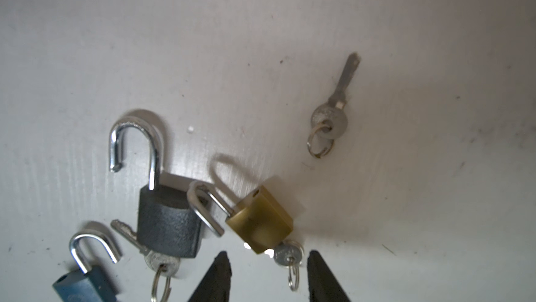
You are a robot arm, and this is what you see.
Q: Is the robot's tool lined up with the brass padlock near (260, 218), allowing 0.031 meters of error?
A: yep
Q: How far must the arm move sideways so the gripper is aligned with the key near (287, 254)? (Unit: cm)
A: right by 1.1 centimeters
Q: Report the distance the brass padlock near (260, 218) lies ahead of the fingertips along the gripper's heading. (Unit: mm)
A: 12 millimeters
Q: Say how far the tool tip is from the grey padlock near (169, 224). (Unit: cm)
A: 4.9 centimeters
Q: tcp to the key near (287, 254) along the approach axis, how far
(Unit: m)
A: 0.013 meters
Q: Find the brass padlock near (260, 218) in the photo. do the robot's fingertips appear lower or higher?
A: lower
